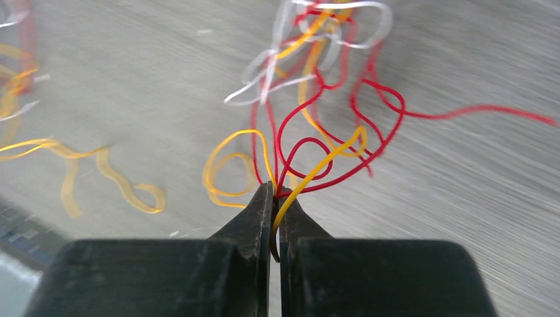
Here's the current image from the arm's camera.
Which is further into the scene, point (40,57) or point (423,216)? -> Point (40,57).
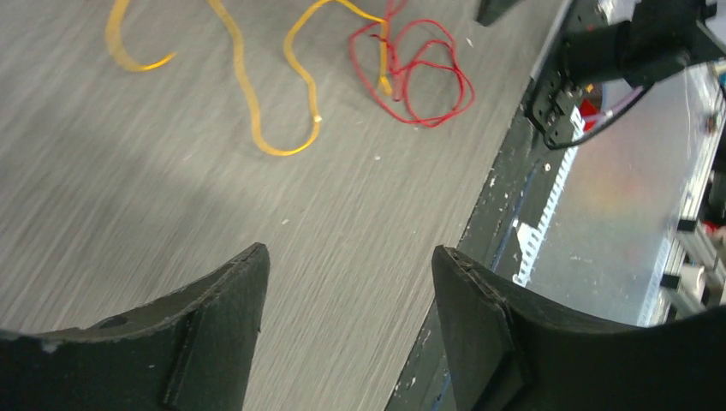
Which is further into the scene, point (428,255) or point (8,188)? -> Point (428,255).
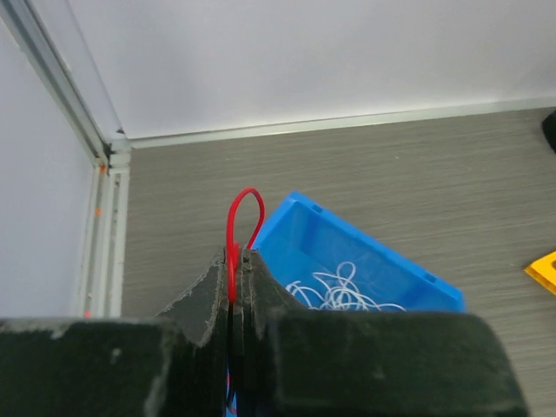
Which is further into the scene, point (268,58) or point (367,250)? -> Point (268,58).
